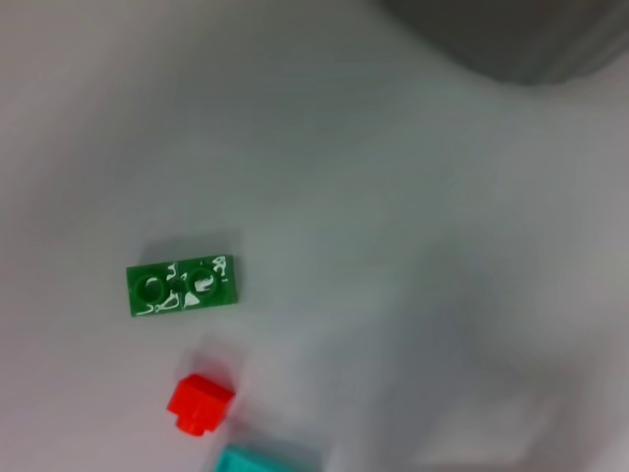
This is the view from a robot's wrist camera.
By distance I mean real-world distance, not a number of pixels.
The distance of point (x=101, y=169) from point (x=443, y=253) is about four inches.
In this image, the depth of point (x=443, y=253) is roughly seven inches.
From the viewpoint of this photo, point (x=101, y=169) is eight inches away.
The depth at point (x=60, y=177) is eight inches.
